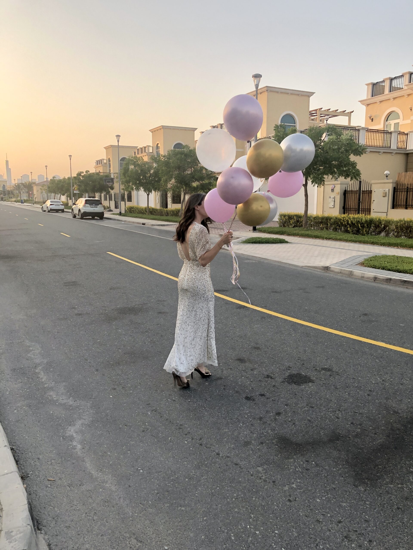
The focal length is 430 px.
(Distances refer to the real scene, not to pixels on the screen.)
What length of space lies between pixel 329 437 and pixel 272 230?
56.5 feet

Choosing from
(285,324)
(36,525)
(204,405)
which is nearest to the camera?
(36,525)

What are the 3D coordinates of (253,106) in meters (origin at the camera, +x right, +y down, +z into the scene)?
(0.45, -1.62, 4.13)

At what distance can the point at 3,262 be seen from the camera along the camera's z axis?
1185 cm

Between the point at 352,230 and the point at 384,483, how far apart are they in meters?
16.6

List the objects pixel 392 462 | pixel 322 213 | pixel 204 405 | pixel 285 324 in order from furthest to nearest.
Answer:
pixel 322 213, pixel 285 324, pixel 204 405, pixel 392 462

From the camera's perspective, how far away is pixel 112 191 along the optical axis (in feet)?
203

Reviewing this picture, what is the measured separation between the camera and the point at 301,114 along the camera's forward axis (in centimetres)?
3378

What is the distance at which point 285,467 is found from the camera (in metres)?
2.96

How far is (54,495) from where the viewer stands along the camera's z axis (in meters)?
2.69

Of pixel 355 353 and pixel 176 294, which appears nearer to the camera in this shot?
pixel 355 353

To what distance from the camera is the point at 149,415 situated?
3658 mm

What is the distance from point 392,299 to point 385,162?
23.5 metres

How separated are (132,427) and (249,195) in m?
2.28

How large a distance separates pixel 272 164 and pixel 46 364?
10.6ft

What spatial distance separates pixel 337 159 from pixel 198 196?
603 inches

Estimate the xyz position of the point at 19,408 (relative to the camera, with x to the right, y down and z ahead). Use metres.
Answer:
(-1.65, 1.18, 3.80)

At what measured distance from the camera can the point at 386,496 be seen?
267cm

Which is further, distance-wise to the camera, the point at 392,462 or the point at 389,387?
the point at 389,387

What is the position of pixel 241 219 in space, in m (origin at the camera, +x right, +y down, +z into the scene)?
(0.35, -0.55, 4.26)

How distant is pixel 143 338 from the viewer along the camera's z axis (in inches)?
218

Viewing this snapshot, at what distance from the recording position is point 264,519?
2.48 metres

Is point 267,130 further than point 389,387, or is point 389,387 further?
point 267,130
